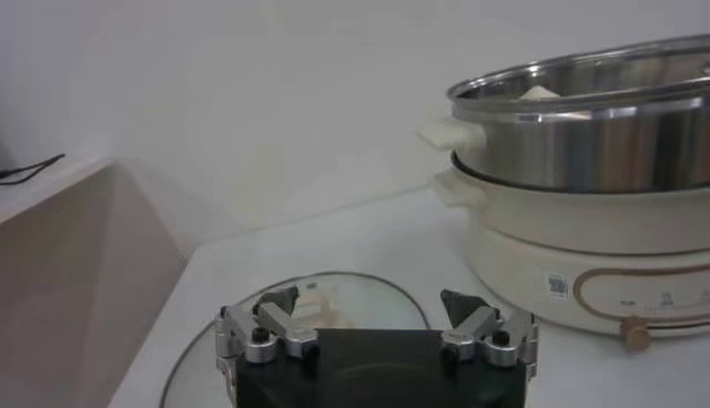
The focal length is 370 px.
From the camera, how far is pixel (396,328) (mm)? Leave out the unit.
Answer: 406
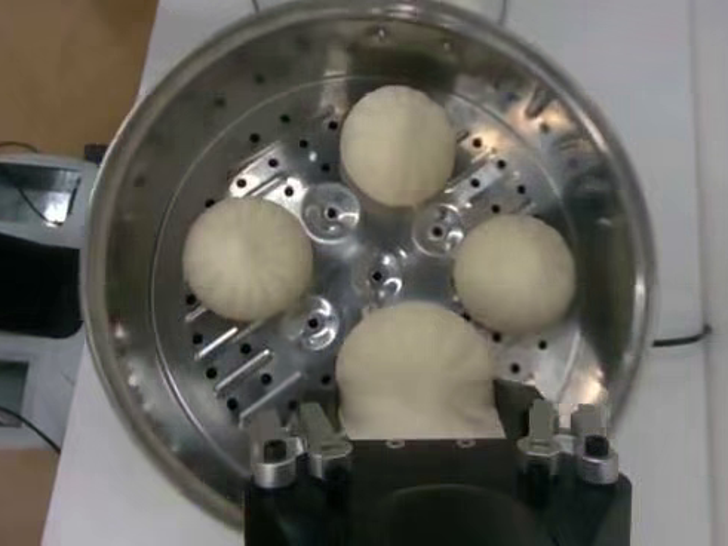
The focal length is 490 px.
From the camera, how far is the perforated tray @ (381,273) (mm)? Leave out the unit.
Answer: 325
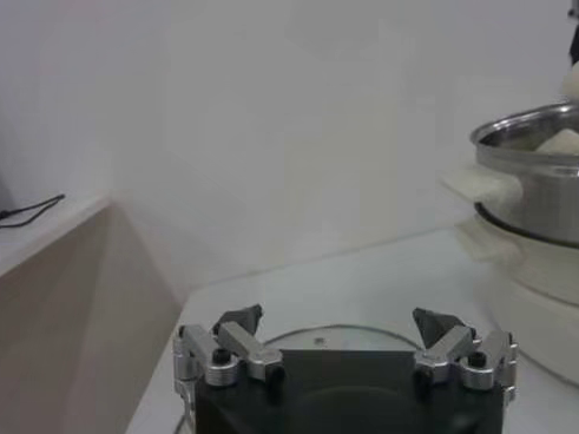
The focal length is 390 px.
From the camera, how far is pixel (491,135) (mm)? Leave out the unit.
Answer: 423
